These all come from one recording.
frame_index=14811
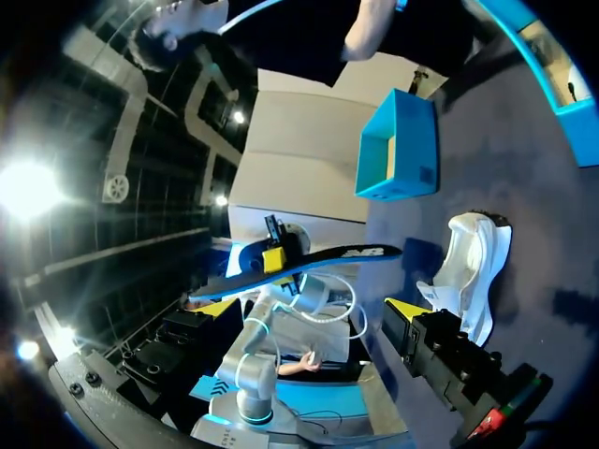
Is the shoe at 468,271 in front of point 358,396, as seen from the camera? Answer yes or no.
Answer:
yes
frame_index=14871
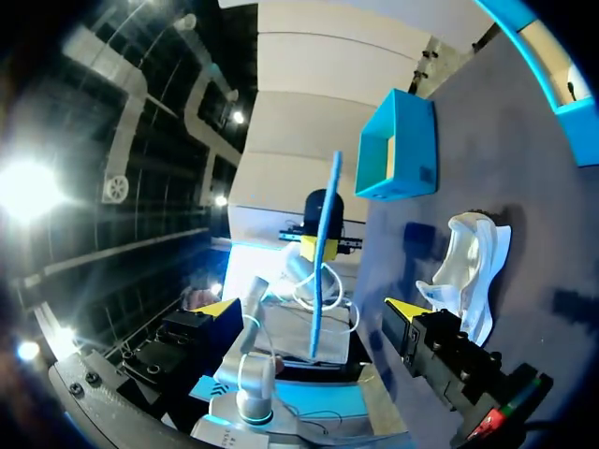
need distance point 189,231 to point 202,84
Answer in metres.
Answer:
About 3.66 metres, straight-line.
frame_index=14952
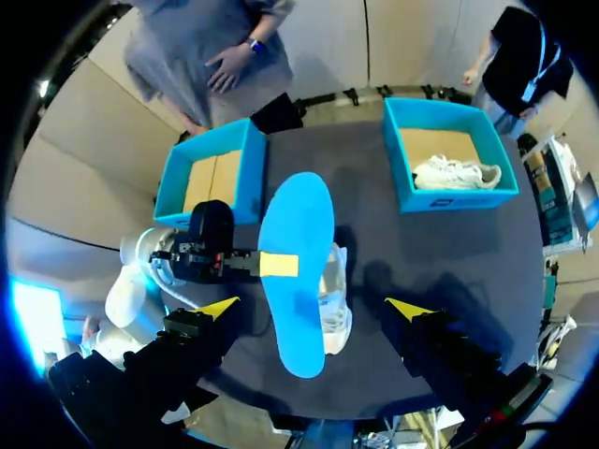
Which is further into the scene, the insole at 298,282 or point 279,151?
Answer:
Point 279,151 is more distant.
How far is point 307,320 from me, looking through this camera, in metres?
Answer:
Estimated at 0.20 metres.
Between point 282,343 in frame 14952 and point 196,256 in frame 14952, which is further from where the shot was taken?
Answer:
Point 282,343 in frame 14952 is more distant.
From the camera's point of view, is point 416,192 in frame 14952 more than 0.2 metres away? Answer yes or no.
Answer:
yes
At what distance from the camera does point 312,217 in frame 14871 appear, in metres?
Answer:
I'd say 0.34 metres.
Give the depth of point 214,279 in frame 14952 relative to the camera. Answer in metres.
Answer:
Approximately 0.22 metres.
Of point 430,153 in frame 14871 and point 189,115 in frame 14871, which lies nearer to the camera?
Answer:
Closer: point 430,153 in frame 14871
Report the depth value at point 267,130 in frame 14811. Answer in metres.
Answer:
It's about 2.02 metres away.
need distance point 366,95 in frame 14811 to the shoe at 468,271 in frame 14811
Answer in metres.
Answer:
Around 2.34 metres, point to point.
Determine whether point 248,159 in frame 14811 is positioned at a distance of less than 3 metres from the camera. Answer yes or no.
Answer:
yes
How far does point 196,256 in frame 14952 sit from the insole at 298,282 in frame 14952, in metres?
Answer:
Around 0.11 metres, point to point.
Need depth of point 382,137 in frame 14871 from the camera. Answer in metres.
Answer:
0.79 metres, roughly.
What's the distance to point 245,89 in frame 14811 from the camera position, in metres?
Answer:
About 3.93 metres from the camera.
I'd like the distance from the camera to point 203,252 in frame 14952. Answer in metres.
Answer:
0.19 metres, roughly.
